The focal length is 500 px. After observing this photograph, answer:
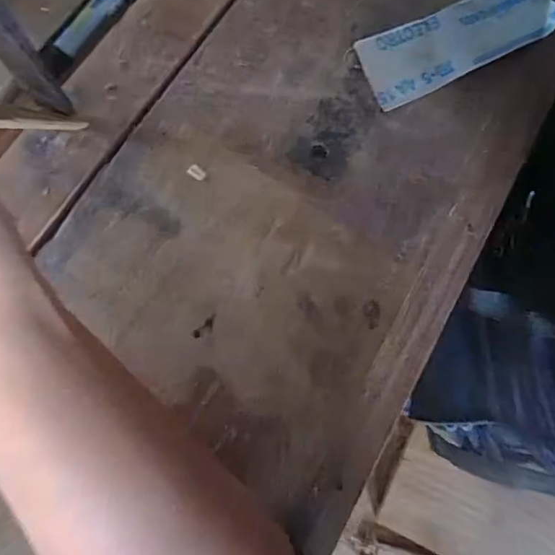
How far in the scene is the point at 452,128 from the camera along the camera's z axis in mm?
325

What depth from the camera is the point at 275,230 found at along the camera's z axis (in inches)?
12.21

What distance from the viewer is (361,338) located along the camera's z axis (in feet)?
1.001

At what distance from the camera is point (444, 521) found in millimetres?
1119

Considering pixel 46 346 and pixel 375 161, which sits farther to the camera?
pixel 375 161

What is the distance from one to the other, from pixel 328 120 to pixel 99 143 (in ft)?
0.492

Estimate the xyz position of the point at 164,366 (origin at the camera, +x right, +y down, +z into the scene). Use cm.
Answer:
(-6.4, 4.7, 29.8)

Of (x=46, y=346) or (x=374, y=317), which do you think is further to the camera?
(x=374, y=317)

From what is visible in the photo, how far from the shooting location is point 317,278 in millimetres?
306

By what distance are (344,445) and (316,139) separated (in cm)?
18.2

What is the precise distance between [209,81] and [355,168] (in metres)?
0.114

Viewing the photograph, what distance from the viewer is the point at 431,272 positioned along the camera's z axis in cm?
32.1

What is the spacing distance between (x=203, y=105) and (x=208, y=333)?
14.6 centimetres

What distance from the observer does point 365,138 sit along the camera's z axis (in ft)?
1.044

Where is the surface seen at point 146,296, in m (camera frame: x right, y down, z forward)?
(-0.076, 0.009, 0.300)

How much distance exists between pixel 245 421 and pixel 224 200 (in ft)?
0.417

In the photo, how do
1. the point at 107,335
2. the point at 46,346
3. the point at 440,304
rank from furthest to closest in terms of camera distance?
the point at 440,304 > the point at 107,335 > the point at 46,346

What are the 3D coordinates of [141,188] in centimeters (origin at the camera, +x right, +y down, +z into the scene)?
(-8.5, -5.7, 30.9)

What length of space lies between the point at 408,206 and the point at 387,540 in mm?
1031

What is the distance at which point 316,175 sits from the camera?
1.033 feet

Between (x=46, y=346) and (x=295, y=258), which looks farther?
(x=295, y=258)

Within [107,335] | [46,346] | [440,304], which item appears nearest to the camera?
[46,346]

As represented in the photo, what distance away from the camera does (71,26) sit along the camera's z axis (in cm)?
32.4
